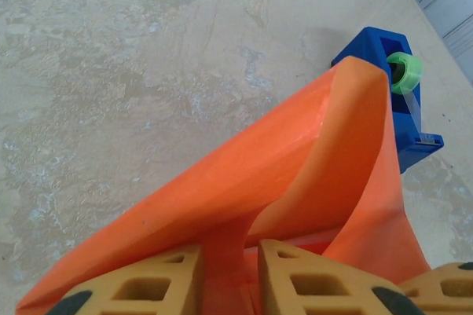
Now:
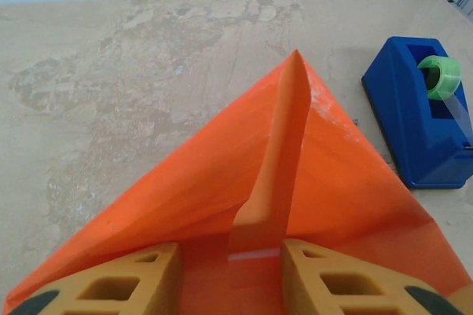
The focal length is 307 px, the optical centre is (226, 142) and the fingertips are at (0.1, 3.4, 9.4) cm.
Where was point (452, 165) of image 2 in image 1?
[403, 156]
